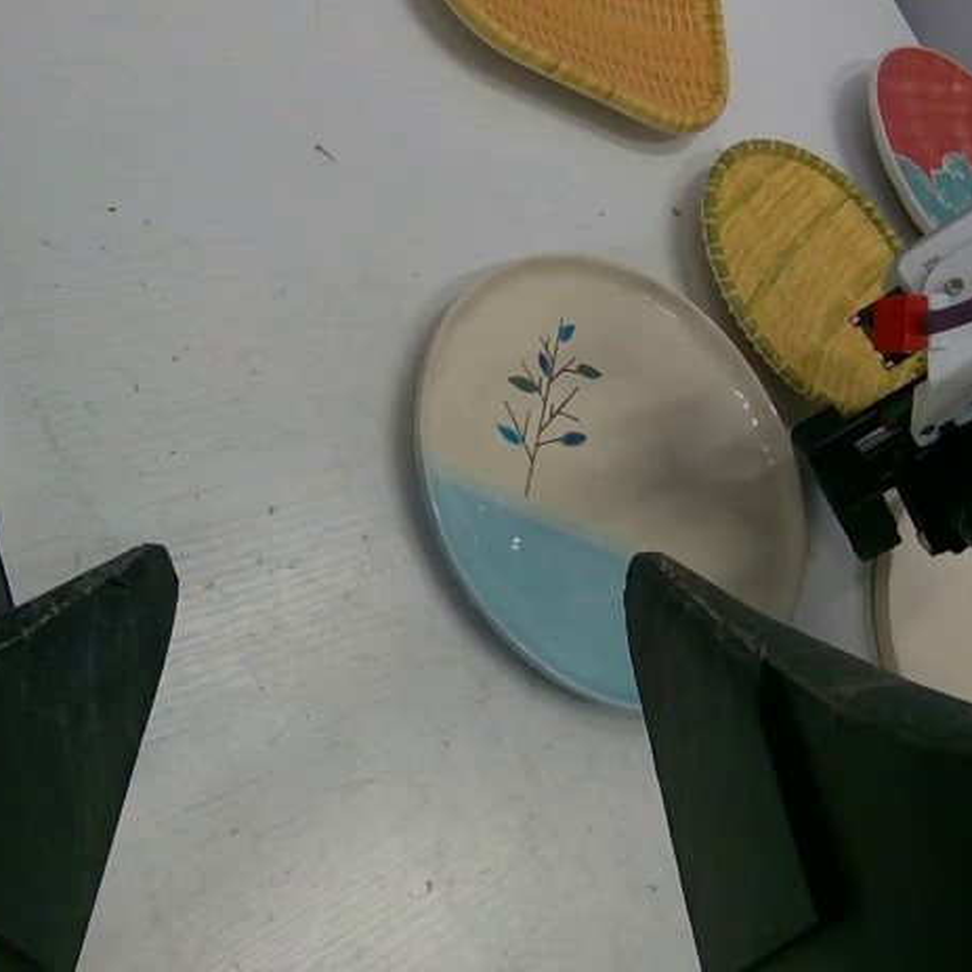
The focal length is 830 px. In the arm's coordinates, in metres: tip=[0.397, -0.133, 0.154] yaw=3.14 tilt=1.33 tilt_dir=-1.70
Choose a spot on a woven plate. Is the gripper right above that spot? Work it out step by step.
Woven plate: pixel (630, 36)
Spot straight below the gripper: (213, 683)
Gap right in the image ≈ 0.192 m
Gap up in the image ≈ 0.378 m
Image right, in the arm's axes = (cos(yaw), sin(yaw)) = (cos(3.14), sin(3.14)) = (-1.000, 0.002)
Image up, in the arm's axes = (-sin(yaw), cos(yaw)) = (-0.002, -1.000)
Move = gap right × image right + gap up × image up = 0.192 × (-1.000, 0.002) + 0.378 × (-0.002, -1.000) = (-0.193, -0.378) m
Goal = tip + move = (0.397, -0.133) + (-0.193, -0.378) = (0.204, -0.511) m
Length of the move = √((-0.193)² + (-0.378)²) = 0.424 m
Lined up (within 0.02 m)? 0.424 ≥ 0.02, so no
